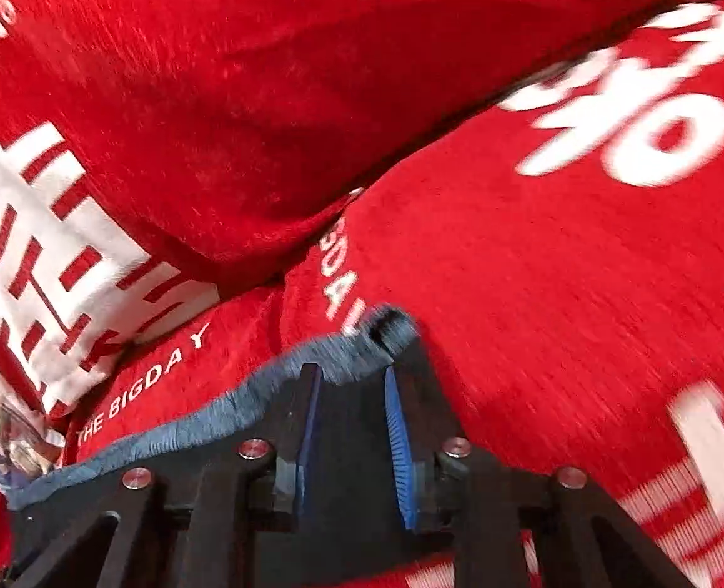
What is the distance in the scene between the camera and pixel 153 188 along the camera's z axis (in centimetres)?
29.4

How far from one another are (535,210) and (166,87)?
28.8 cm

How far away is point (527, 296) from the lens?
193 mm

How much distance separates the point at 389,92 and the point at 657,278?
0.228m

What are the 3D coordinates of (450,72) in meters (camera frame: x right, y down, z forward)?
(0.072, -0.175, 0.262)

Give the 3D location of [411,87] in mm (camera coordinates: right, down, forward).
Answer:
(40, -162, 269)

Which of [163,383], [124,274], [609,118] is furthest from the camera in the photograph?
[163,383]

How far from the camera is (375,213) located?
30.7 cm

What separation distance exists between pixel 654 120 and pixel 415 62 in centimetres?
18.3

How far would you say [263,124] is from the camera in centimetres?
27.3

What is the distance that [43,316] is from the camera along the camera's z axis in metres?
0.357

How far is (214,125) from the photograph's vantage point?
270 millimetres

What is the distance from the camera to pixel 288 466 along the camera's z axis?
76 mm

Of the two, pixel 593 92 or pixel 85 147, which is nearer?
pixel 593 92

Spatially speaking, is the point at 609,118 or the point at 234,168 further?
the point at 234,168

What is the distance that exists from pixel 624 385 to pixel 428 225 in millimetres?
171

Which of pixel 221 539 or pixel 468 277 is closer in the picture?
pixel 221 539

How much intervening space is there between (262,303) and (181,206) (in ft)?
0.418

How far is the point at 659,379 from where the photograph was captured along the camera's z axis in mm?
129

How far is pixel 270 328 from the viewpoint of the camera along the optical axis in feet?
1.137

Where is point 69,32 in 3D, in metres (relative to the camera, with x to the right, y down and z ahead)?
(-0.267, -0.238, 0.210)

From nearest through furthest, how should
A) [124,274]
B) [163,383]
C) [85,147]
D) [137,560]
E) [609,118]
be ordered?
1. [137,560]
2. [609,118]
3. [85,147]
4. [124,274]
5. [163,383]

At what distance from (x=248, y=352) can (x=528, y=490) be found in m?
0.298
